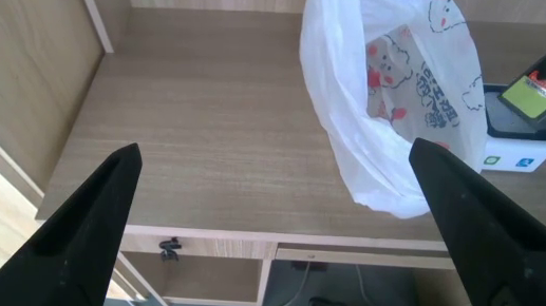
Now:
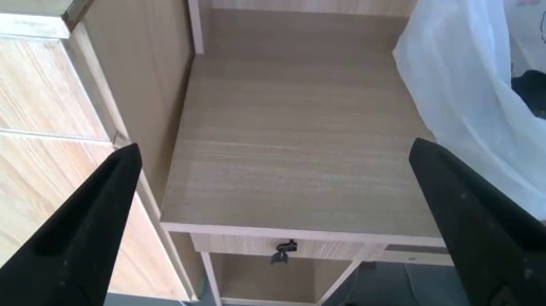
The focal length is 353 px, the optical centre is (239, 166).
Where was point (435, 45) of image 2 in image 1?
[316, 43]
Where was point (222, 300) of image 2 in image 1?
[165, 299]
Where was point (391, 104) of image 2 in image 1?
[291, 102]
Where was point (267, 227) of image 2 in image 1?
[139, 224]
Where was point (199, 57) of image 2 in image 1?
[108, 56]
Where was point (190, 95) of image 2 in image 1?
[92, 94]
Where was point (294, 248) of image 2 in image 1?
[177, 245]
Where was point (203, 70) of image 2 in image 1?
[110, 68]
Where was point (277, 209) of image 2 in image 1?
[152, 206]
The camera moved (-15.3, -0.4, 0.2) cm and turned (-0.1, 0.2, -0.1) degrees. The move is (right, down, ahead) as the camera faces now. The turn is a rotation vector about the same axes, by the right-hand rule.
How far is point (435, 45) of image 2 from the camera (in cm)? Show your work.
Match in image 1: (316, 43)
Lens distortion: small
With the camera's turn undone = (316, 43) rotated by (0.1, -0.2, 0.1) degrees = (315, 43)
Parallax in x = 315 - 435 = -120 px
Pixels from centre = 315 - 239 = 76 px
Depth = (focal length * move right - pixels from centre * move ahead) / parallax = (353 * (-15.3) - 76 * 0.2) / (-120) = (-5400.9 - 15.2) / (-120) = -5416.1 / (-120) = 45.1 cm
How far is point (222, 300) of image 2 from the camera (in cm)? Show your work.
Match in image 1: (165, 299)
Lens distortion: small
With the camera's turn undone = (165, 299) rotated by (0.1, -0.2, 0.1) degrees = (164, 298)
Parallax in x = 164 - 222 = -58 px
Pixels from centre = 164 - 239 = -75 px
Depth = (focal length * move right - pixels from centre * move ahead) / parallax = (353 * (-15.3) - (-75) * 0.2) / (-58) = (-5400.9 - (-15)) / (-58) = -5385.9 / (-58) = 92.9 cm
